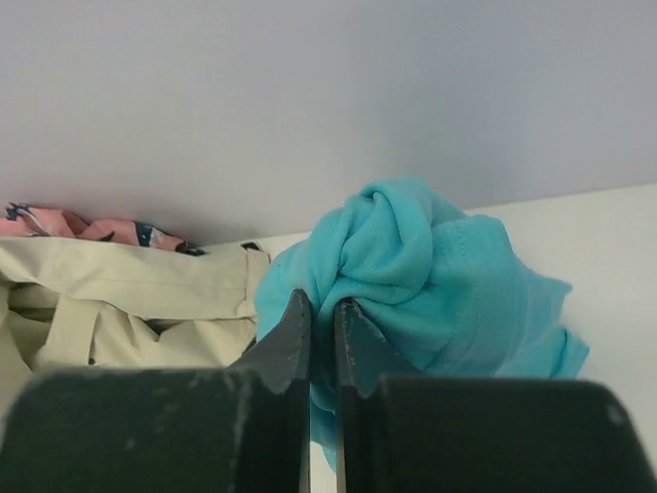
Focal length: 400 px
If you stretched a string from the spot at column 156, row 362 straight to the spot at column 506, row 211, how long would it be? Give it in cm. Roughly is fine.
44 cm

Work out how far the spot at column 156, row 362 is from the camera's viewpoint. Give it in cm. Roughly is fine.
47 cm

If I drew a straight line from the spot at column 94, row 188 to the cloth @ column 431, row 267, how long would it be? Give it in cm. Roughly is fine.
48 cm

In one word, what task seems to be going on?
Grasping

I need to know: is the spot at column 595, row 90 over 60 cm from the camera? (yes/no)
no

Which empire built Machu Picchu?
The Inca Empire

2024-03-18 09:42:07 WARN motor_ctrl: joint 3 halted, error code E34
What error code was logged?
E34

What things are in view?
A turquoise cloth, a beige fabric item, a pink and dark patterned fabric, and dark gripper jaws on a white surface by a pale wall.

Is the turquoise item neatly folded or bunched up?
Bunched up

